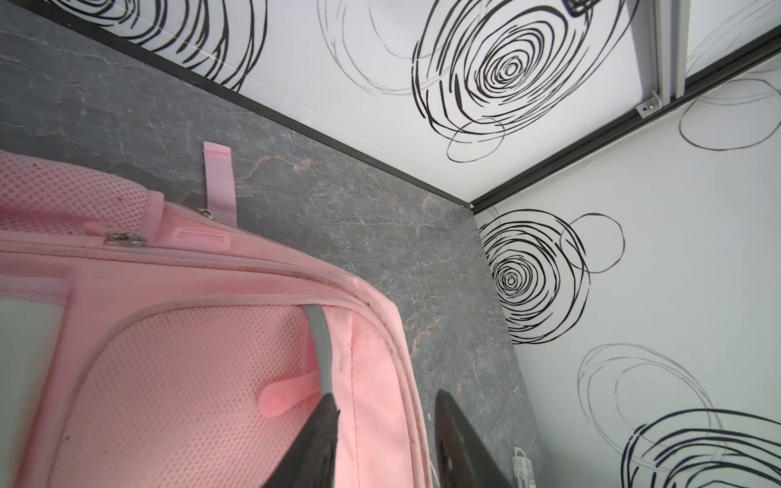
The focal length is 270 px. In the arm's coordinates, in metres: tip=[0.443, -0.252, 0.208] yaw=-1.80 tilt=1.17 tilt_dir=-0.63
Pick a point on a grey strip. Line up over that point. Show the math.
Grey strip: pixel (315, 316)
Going straight down, the gripper lands at: (284, 414)
Offset right in the picture ≈ 0.004 m
Offset up in the picture ≈ 0.047 m
Picture right, in the arm's axes = (cos(yaw), sin(yaw)) = (cos(-1.80), sin(-1.80)) = (-0.227, -0.974)
Picture up, in the arm's axes = (-sin(yaw), cos(yaw)) = (0.974, -0.227)
Move = offset right · picture right + offset up · picture up = 0.004 · (-0.227, -0.974) + 0.047 · (0.974, -0.227) = (0.045, -0.015) m
Target = tip + move = (0.443, -0.252) + (0.045, -0.015) = (0.488, -0.267) m
Length of the move = √(0.045² + (-0.015)²) = 0.047 m
Lined up to begin with (within 0.02 m)? 0.047 ≥ 0.02, so no
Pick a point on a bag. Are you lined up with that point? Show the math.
Bag: pixel (175, 395)
Going straight down, the gripper lands at: (284, 414)
Offset right in the picture ≈ -0.049 m
Offset up in the picture ≈ 0.007 m
Picture right, in the arm's axes = (cos(yaw), sin(yaw)) = (cos(-1.80), sin(-1.80)) = (-0.227, -0.974)
Picture up, in the arm's axes = (-sin(yaw), cos(yaw)) = (0.974, -0.227)
Move = offset right · picture right + offset up · picture up = -0.049 · (-0.227, -0.974) + 0.007 · (0.974, -0.227) = (0.018, 0.046) m
Target = tip + move = (0.443, -0.252) + (0.018, 0.046) = (0.461, -0.206) m
Length of the move = √(0.018² + 0.046²) = 0.049 m
Lined up (within 0.02 m)? 0.049 ≥ 0.02, so no
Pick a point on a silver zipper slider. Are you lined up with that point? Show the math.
Silver zipper slider: pixel (128, 238)
Going straight down, the gripper lands at: (284, 414)
Offset right in the picture ≈ -0.092 m
Offset up in the picture ≈ 0.084 m
Picture right, in the arm's axes = (cos(yaw), sin(yaw)) = (cos(-1.80), sin(-1.80)) = (-0.227, -0.974)
Picture up, in the arm's axes = (-sin(yaw), cos(yaw)) = (0.974, -0.227)
Move = offset right · picture right + offset up · picture up = -0.092 · (-0.227, -0.974) + 0.084 · (0.974, -0.227) = (0.103, 0.071) m
Target = tip + move = (0.443, -0.252) + (0.103, 0.071) = (0.546, -0.181) m
Length of the move = √(0.103² + 0.071²) = 0.125 m
Lined up (within 0.02 m)? 0.125 ≥ 0.02, so no
